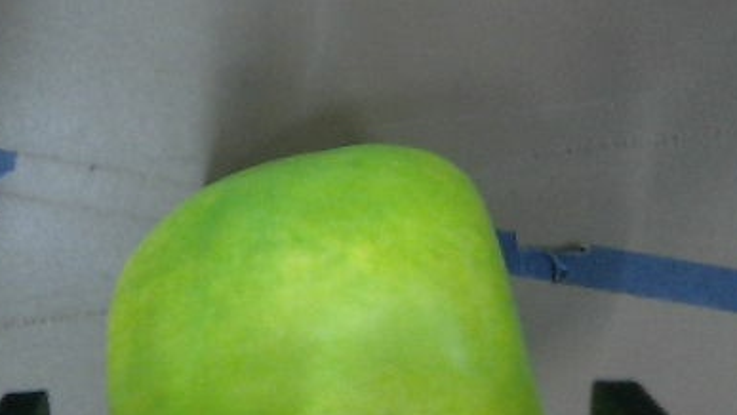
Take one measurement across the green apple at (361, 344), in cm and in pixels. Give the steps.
Real size ≈ 6.8 cm
Edge pixels: (109, 344), (522, 344)
Size in the image = 522 - 109 = 413 px
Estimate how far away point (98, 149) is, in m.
0.191
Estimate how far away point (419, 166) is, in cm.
15.7
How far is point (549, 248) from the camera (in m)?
0.191
